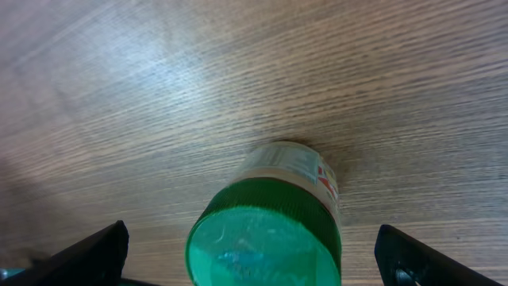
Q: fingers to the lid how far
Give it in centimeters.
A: 0.7 centimeters
